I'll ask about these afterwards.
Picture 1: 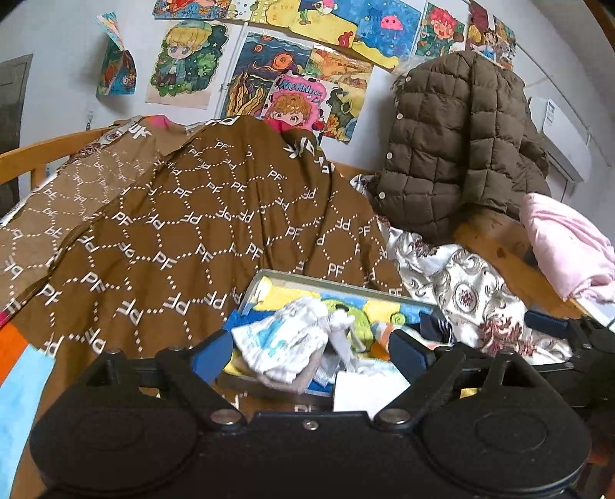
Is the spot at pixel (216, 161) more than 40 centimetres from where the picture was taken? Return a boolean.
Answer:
true
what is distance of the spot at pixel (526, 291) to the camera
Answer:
approx. 51.8 centimetres
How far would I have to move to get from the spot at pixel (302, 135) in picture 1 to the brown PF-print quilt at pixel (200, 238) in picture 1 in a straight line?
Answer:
approx. 45.1 centimetres
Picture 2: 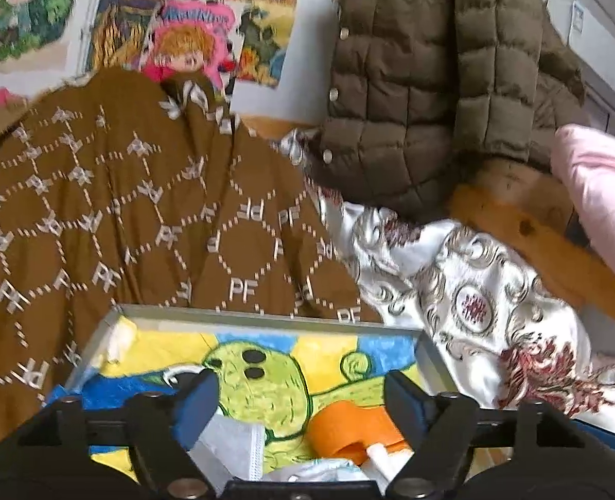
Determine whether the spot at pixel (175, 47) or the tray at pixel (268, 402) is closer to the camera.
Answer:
the tray at pixel (268, 402)
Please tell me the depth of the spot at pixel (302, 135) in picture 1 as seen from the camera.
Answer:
approx. 73.0 centimetres
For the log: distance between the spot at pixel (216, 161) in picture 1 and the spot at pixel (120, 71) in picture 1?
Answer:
approx. 69.9 centimetres
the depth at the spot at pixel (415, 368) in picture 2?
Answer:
approx. 40.8 centimetres
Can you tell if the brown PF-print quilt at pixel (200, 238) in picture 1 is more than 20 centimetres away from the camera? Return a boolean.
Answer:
true
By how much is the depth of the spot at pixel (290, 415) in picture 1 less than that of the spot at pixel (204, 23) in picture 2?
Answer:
79.6 centimetres
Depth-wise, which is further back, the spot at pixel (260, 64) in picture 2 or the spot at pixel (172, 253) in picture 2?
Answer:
the spot at pixel (260, 64) in picture 2
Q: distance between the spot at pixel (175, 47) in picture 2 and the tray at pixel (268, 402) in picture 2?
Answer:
approx. 90.1 centimetres
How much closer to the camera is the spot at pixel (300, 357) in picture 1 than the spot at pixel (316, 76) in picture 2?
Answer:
72.3 centimetres
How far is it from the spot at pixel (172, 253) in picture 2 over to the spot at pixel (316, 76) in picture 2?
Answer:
approx. 78.1 centimetres
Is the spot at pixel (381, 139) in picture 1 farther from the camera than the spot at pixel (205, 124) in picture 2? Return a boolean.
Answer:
true
